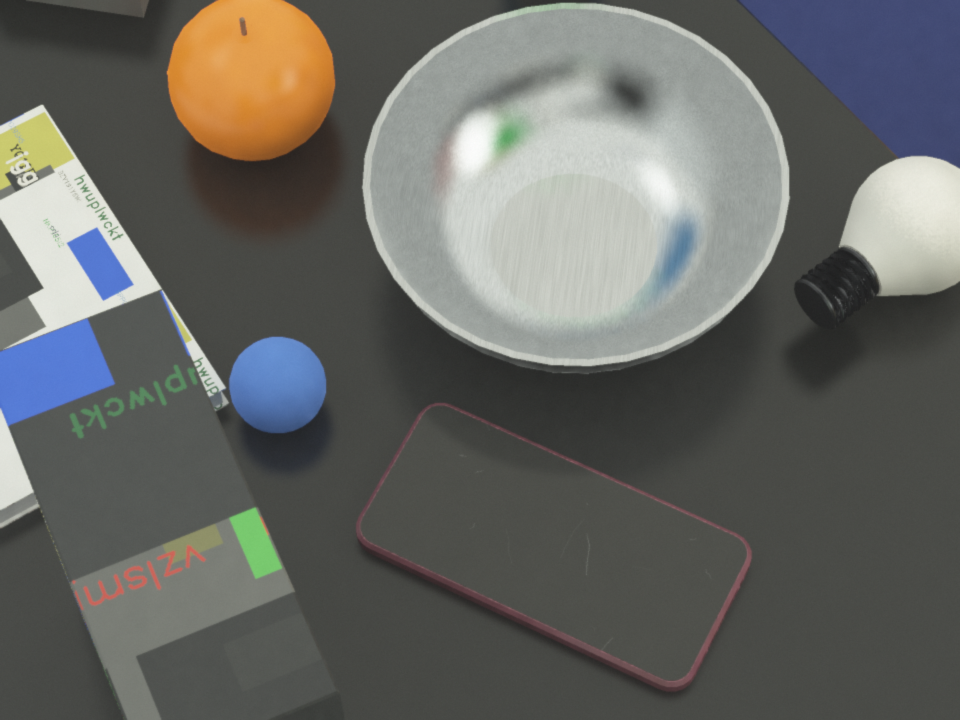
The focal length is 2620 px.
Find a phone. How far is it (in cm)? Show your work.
Position in the image: (555, 546)
Edge pixels: (388, 466), (721, 622)
Size in the image = √((721 − 388)² + (622 − 466)²) = 368 px
Real size ≈ 15.0 cm
Depth = focal length × real size ÷ size in the image = 2620 × 15.0 ÷ 368 = 106.8 cm
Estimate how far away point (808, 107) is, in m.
1.161
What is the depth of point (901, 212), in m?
1.072
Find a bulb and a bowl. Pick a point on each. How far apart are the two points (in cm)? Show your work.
Bulb: pixel (890, 241), depth ≈ 107.3 cm
Bowl: pixel (576, 186), depth ≈ 113.9 cm
Offset across the image ≈ 12.9 cm
Depth offset = 113.9 − 107.3 = 6.6 cm
Distance = √(offset across the image² + depth offset²) = √(12.9² + 6.6²) = 14.5 cm
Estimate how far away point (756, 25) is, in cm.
118.3
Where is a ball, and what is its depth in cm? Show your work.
Position in the image: (277, 385)
Edge pixels: (229, 385), (325, 385)
Size in the image = 325 − 229 = 96 px
Real size ≈ 3.9 cm
Depth = focal length × real size ÷ size in the image = 2620 × 3.9 ÷ 96 = 106.4 cm
